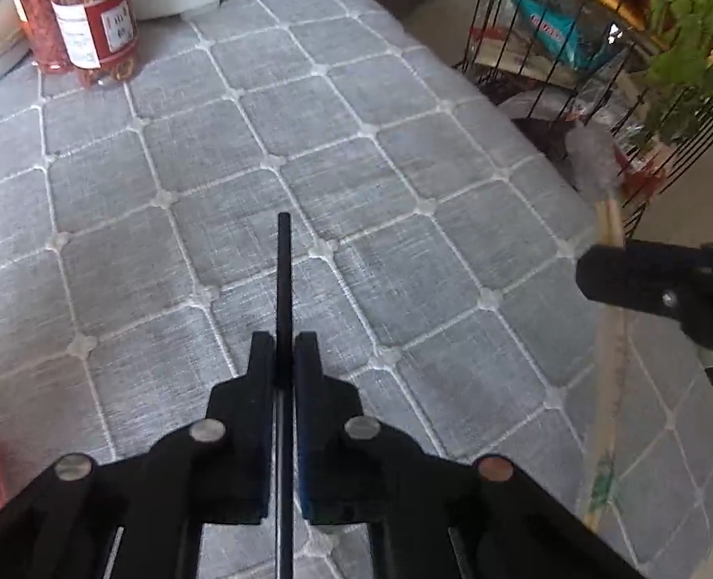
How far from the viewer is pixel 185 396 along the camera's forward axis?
0.196m

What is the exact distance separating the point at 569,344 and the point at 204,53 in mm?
339

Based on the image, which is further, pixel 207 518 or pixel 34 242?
pixel 34 242

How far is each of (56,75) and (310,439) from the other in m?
0.364

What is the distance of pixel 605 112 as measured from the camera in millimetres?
356

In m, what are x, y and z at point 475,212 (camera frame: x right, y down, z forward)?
(0.078, -0.048, 0.270)

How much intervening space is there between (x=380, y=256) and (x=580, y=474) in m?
0.175

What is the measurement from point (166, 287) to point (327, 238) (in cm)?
9.5

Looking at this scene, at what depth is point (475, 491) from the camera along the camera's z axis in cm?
7.0

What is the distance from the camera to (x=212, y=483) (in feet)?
0.232

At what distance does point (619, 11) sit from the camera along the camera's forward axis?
0.274 m

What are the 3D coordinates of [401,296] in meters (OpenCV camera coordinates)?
(0.025, 0.004, 0.238)

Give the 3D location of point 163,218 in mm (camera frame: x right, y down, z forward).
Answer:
(-112, -40, 233)

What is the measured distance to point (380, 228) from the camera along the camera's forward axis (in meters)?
0.254

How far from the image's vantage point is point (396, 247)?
25.1cm

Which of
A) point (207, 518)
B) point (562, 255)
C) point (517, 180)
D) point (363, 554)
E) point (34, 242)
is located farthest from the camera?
point (517, 180)

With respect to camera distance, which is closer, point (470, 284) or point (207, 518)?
point (207, 518)

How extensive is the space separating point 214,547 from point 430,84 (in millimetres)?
341

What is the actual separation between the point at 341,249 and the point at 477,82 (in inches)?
13.61

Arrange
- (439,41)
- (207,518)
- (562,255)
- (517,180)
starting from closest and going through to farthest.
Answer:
(207,518) < (562,255) < (517,180) < (439,41)

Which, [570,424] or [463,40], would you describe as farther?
[463,40]

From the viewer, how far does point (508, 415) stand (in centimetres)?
21.7

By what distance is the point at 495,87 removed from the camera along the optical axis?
449 millimetres
